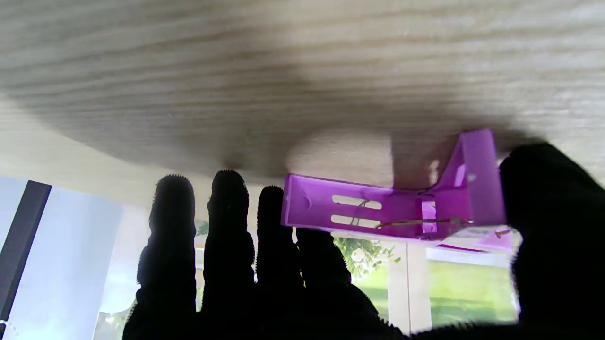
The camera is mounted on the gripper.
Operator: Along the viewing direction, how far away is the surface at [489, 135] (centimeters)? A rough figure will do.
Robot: 7 centimeters
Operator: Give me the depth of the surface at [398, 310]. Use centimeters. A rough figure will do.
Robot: 57 centimeters
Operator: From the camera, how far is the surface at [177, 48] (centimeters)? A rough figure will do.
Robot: 6 centimeters
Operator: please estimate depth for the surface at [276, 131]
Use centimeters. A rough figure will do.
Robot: 10 centimeters
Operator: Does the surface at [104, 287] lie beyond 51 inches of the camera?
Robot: No
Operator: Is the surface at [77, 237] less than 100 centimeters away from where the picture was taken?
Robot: Yes
